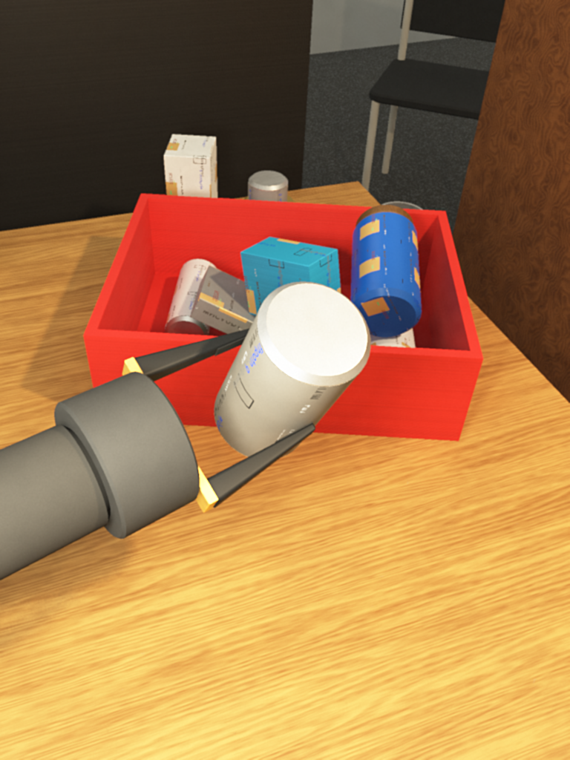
the jar near (386, 271) measured width: 2.9 inches.
the jar near (386, 271) compared to the can near (291, 365), nearer: The can.
direct distance the box near (222, 302)–the can near (291, 365): 18.3 inches.
camera range to the box near (222, 302): 32.4 inches.
